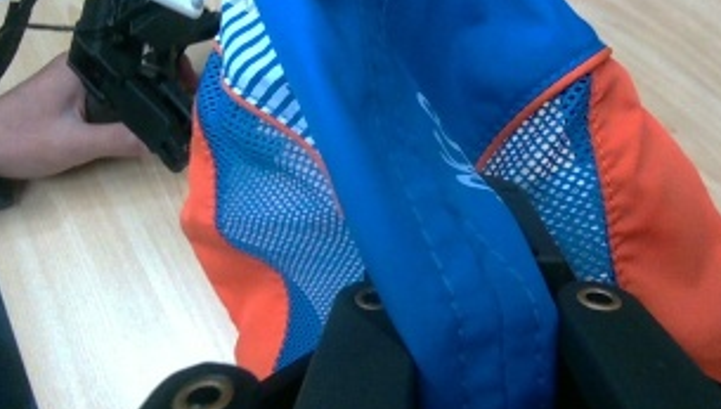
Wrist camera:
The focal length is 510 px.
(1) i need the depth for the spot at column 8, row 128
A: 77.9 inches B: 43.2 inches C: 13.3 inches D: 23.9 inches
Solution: C
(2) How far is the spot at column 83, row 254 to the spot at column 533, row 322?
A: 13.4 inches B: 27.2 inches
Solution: A
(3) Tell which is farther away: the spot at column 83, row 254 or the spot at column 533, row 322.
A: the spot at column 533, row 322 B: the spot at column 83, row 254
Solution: B
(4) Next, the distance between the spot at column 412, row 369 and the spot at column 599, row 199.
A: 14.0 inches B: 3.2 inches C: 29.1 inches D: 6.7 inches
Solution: B
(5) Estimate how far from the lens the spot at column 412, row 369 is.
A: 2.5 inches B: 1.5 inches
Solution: A
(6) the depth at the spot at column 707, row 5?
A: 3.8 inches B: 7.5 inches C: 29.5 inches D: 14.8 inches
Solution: D
